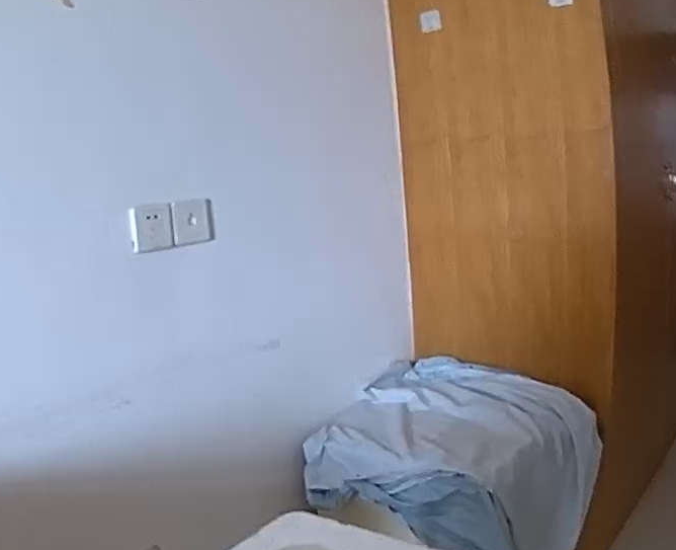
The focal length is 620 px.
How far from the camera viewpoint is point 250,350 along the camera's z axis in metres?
1.306

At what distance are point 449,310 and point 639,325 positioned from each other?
0.535m

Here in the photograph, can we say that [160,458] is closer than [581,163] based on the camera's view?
Yes

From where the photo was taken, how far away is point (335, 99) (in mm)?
1491

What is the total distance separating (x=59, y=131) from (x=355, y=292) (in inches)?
33.01

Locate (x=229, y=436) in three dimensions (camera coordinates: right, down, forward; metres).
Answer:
(-0.230, 0.333, 1.261)

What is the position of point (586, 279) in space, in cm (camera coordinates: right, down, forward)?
(59.0, -1.3, 141.2)

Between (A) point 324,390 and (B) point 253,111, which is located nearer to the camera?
(B) point 253,111

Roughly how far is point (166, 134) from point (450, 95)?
76.9 cm

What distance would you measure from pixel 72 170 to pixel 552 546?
1.263m

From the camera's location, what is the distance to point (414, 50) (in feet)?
5.288

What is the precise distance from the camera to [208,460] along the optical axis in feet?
3.996

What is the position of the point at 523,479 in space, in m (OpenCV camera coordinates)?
(0.383, 0.405, 1.179)

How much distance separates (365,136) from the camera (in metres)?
1.575

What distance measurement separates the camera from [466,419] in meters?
1.373

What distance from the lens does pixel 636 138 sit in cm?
149.5

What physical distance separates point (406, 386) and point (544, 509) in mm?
505

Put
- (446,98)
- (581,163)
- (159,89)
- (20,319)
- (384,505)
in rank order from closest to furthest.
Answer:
(20,319), (159,89), (384,505), (581,163), (446,98)

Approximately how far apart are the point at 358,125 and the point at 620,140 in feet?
2.107

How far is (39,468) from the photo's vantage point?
0.935 meters

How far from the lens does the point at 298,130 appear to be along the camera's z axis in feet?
4.586

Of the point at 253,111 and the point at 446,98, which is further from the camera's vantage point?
the point at 446,98

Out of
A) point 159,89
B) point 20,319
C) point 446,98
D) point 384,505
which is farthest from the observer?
point 446,98
